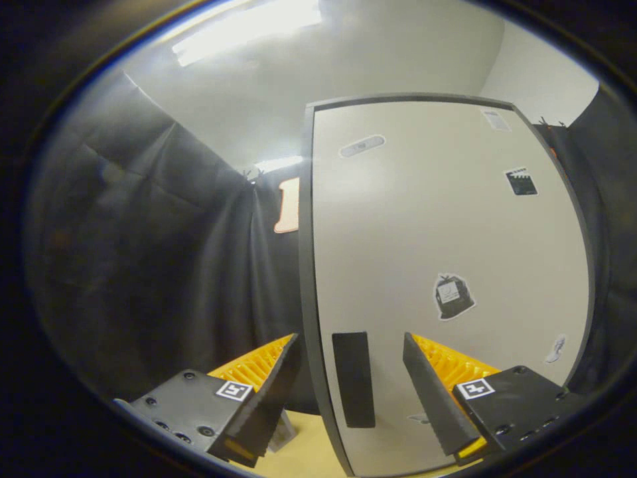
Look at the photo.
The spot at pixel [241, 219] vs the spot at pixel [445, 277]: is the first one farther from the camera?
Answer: yes
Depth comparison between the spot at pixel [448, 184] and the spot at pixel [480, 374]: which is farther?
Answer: the spot at pixel [448, 184]
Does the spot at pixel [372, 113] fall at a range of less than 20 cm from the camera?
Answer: no
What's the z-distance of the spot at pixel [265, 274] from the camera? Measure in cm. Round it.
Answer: 82 cm
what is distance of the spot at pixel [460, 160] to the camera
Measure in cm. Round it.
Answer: 19 cm
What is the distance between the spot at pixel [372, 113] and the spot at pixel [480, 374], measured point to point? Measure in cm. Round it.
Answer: 34 cm
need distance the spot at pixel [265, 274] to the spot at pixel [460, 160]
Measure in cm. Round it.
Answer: 77 cm
